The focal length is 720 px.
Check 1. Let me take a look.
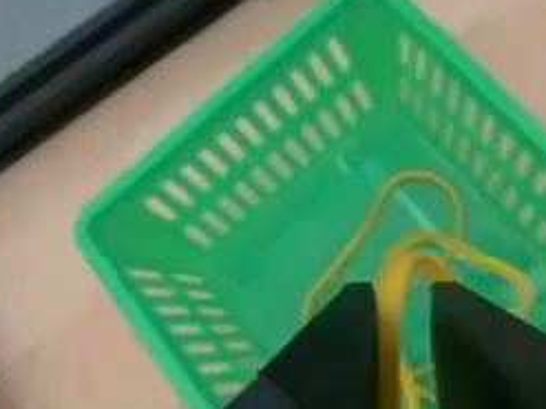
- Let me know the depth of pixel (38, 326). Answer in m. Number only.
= 0.263
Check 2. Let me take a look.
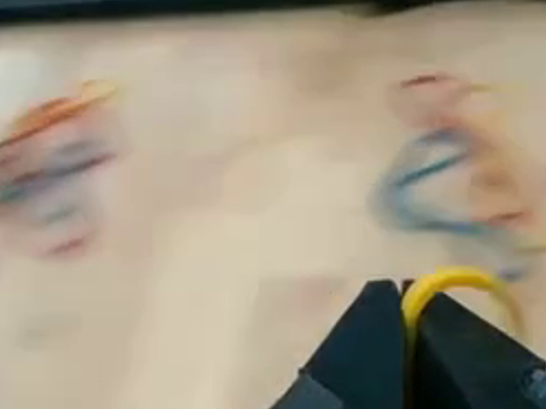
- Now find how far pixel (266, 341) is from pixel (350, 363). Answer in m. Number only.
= 0.258
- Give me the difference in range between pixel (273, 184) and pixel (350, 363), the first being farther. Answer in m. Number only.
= 0.336
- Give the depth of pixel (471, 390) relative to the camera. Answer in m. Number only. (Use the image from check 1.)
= 0.080
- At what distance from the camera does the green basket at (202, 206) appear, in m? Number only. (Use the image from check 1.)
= 0.225
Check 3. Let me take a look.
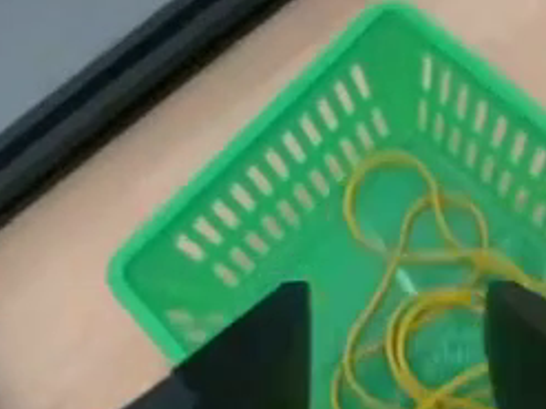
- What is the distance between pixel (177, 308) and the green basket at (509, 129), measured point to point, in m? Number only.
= 0.106
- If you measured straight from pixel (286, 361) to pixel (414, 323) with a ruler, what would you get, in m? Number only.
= 0.151
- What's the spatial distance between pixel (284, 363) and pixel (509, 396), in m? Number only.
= 0.034
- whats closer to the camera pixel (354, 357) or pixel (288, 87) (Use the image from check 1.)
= pixel (354, 357)
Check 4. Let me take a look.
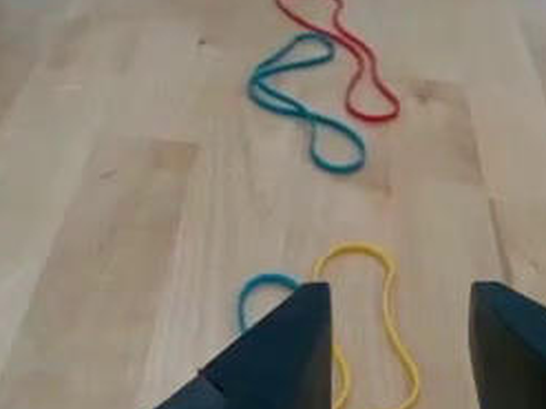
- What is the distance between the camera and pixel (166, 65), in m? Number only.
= 0.399
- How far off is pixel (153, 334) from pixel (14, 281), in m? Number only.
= 0.059
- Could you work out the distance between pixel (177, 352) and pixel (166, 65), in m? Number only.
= 0.191
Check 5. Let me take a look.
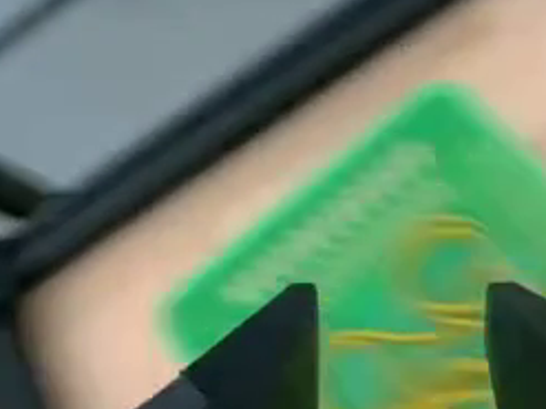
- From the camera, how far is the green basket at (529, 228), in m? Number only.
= 0.212
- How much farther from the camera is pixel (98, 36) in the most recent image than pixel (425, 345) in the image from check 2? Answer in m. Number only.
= 1.481
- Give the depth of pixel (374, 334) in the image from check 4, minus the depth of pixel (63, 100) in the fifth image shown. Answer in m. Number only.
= -1.271
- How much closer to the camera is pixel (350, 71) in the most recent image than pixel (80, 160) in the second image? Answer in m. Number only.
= 0.177
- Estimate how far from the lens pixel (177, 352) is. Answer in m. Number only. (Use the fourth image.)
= 0.261
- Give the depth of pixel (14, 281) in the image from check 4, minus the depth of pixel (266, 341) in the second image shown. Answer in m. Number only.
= -0.050
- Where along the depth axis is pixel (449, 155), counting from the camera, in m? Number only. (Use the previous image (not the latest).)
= 0.356
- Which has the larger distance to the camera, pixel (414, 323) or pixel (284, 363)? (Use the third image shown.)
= pixel (414, 323)
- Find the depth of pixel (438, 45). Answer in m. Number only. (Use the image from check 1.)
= 0.184
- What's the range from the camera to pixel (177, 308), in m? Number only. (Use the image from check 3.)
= 0.209
